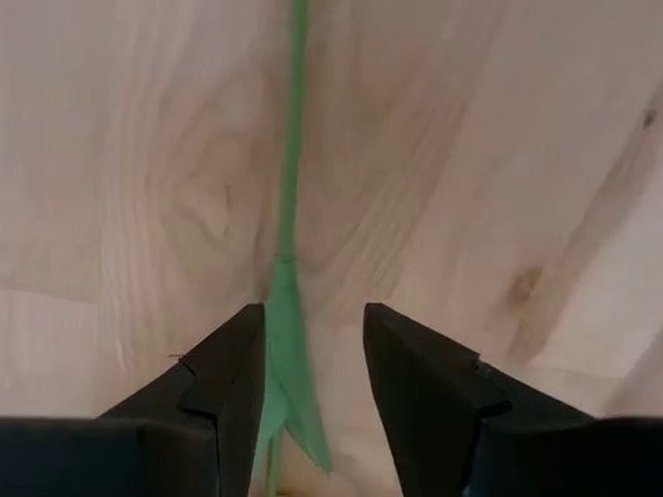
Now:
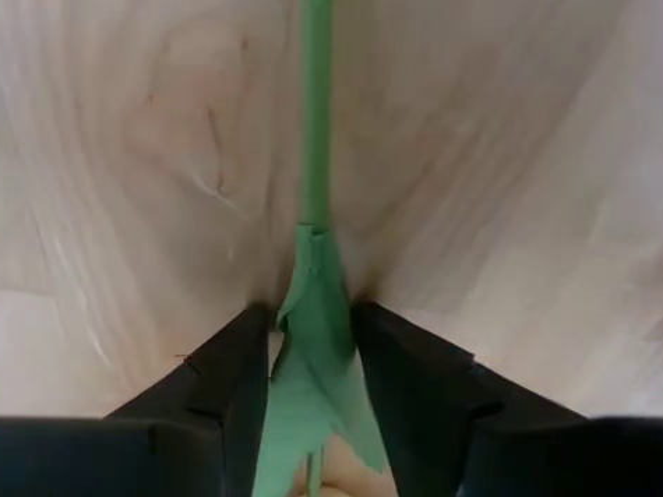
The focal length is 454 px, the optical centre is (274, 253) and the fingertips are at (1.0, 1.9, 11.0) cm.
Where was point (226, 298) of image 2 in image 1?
[222, 312]
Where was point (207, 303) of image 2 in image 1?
[207, 318]
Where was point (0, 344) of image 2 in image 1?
[45, 346]
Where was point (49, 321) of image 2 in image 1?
[89, 327]
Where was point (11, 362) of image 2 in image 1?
[48, 363]
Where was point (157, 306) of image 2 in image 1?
[170, 321]
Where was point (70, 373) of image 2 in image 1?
[92, 377]
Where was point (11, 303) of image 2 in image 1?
[66, 310]
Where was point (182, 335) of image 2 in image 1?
[185, 344]
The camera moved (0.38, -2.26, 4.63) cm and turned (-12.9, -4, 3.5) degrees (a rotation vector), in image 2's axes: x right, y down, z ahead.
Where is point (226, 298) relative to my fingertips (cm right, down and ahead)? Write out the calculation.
Match in image 1: (222, 312)
Lens distortion: small
Corrected for the turn = (222, 312) rotated by (12.9, 4, -3.5) degrees = (255, 211)
Parallax in y = 211 - 298 = -87 px
Pixels from centre = 211 - 253 = -42 px
Depth = (focal length * move down - pixels from centre * move ahead) / parallax = (454 * (-2.26) - (-42) * 4.63) / (-87) = (-1026.04 - (-194.46)) / (-87) = -831.58 / (-87) = 9.6 cm
Right of the camera = (x - centre x) * depth / focal length = (226 - 274) * 9.6 / 454 = -1.0 cm
Down from the camera = (y - centre y) * depth / focal length = (298 - 253) * 9.6 / 454 = 1.0 cm
Offset = (right, down, depth) - fingertips = (-1.0, 1.0, 9.6) - (1.0, 1.9, 11.0) = (-2.0, -0.9, -1.4) cm
If I closed now, would that point be between the fingertips? maybe
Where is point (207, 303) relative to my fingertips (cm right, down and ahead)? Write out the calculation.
Match in image 1: (207, 318)
Lens distortion: small
Corrected for the turn = (207, 318) rotated by (12.9, 4, -3.5) degrees = (241, 218)
Parallax in y = 218 - 303 = -85 px
Pixels from centre = 218 - 253 = -35 px
Depth = (focal length * move down - pixels from centre * move ahead) / parallax = (454 * (-2.26) - (-35) * 4.63) / (-85) = (-1026.04 - (-162.05)) / (-85) = -863.99 / (-85) = 10.2 cm
Right of the camera = (x - centre x) * depth / focal length = (207 - 274) * 10.2 / 454 = -1.5 cm
Down from the camera = (y - centre y) * depth / focal length = (303 - 253) * 10.2 / 454 = 1.1 cm
Offset = (right, down, depth) - fingertips = (-1.5, 1.1, 10.2) - (1.0, 1.9, 11.0) = (-2.5, -0.8, -0.8) cm
If I closed now, would that point be between the fingertips? maybe
